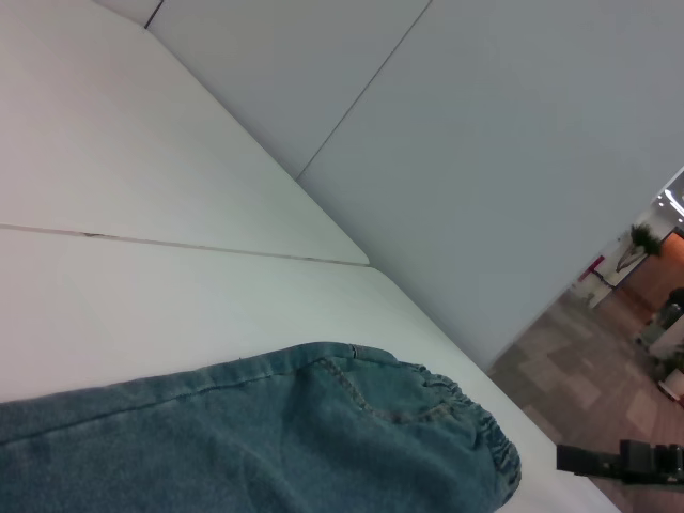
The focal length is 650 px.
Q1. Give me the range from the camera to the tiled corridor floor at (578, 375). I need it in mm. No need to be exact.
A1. 4498 mm from the camera.

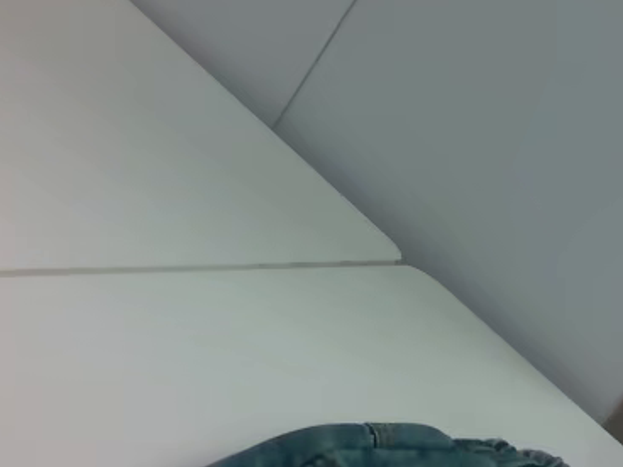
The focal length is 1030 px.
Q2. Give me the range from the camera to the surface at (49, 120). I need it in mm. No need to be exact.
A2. 663 mm from the camera.

